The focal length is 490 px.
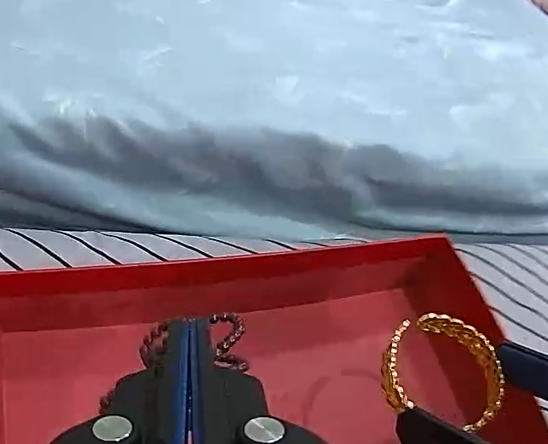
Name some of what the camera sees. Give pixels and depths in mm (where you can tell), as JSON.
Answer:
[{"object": "shallow red box", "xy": [213, 265], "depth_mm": 216}, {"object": "dark beaded chain", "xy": [238, 332]}, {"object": "light blue pillow", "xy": [229, 71], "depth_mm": 345}, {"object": "gold open bangle", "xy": [444, 372]}]

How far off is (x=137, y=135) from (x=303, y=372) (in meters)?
0.169

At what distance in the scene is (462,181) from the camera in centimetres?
36.2

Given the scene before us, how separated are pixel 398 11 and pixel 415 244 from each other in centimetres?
39.6

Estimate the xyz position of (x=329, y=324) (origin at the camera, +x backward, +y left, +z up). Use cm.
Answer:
(-26.2, -3.1, -5.5)

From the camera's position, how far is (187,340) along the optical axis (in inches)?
4.42

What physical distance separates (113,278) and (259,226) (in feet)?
0.516

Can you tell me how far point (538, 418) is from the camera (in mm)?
199

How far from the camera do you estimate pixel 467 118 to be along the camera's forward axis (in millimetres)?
402

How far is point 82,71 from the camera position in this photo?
0.987 ft

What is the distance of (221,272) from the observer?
221mm

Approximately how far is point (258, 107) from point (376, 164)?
9.2cm

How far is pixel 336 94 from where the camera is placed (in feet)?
1.194

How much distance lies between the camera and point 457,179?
361mm

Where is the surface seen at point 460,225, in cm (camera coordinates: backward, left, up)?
(-38.5, -15.6, -0.3)

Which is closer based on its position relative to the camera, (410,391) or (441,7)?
(410,391)

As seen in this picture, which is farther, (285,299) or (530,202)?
(530,202)

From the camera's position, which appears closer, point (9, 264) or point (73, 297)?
point (73, 297)
